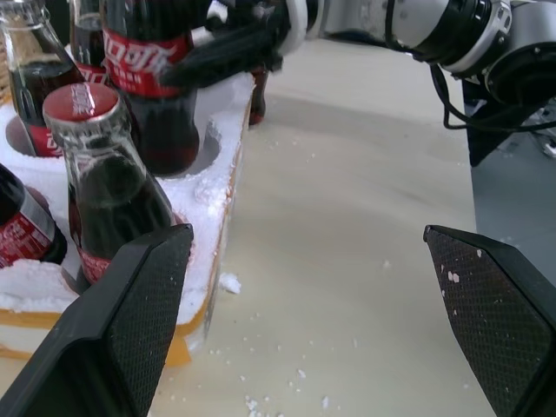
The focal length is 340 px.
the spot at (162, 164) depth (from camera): 22.7 cm
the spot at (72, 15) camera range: 25.1 cm
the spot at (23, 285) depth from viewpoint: 16.1 cm
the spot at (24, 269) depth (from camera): 16.9 cm
